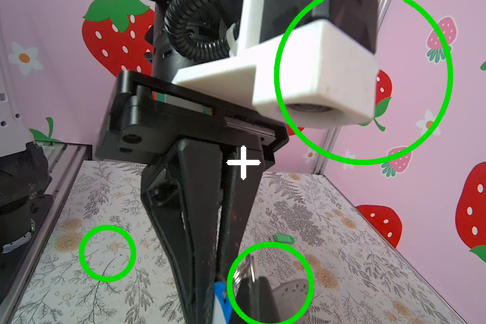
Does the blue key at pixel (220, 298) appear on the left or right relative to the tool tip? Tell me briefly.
left

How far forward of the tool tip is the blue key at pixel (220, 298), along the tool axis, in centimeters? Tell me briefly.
About 1.3 cm, forward only.

